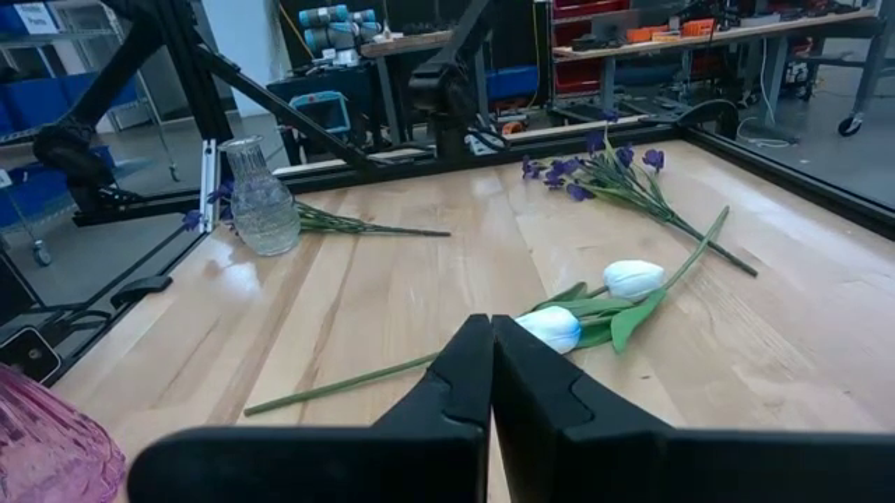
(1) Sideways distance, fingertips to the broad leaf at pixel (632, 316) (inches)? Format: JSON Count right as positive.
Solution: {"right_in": 4.6}
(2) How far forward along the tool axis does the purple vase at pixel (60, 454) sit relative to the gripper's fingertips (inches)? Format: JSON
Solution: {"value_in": 3.9}
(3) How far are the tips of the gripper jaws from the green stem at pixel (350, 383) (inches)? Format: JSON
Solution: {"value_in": 9.4}
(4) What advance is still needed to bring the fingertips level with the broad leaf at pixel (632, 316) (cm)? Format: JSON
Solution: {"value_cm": 18.3}
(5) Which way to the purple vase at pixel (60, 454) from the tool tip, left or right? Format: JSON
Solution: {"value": "left"}
